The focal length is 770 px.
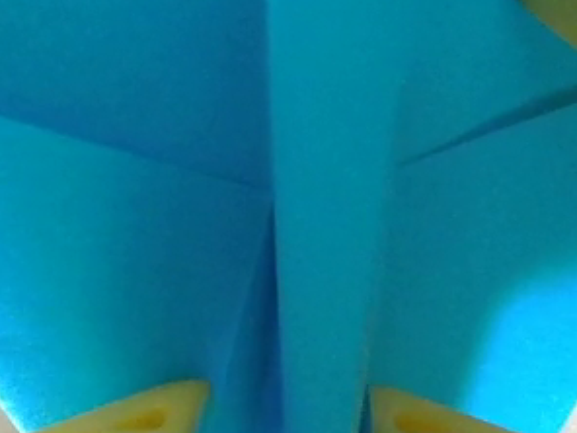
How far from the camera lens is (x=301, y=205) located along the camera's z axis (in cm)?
8.1

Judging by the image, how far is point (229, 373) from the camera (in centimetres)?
9.3

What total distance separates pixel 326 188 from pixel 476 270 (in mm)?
22

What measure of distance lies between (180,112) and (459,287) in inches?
1.50

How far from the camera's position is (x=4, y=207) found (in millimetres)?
85

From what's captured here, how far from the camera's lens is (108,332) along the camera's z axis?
3.58 inches

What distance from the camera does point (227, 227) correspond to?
0.088 m

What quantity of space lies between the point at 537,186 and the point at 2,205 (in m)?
0.061

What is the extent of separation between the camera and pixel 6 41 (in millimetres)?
80

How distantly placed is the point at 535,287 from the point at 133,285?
0.157ft

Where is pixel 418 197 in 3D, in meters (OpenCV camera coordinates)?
(0.014, -0.002, 0.086)

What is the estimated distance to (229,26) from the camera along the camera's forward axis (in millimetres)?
83

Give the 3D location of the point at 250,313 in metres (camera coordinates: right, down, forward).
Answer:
(-0.004, 0.011, 0.092)

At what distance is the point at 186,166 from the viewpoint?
8.6cm

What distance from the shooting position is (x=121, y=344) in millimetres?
91

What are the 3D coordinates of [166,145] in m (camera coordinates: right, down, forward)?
(-0.014, -0.008, 0.085)
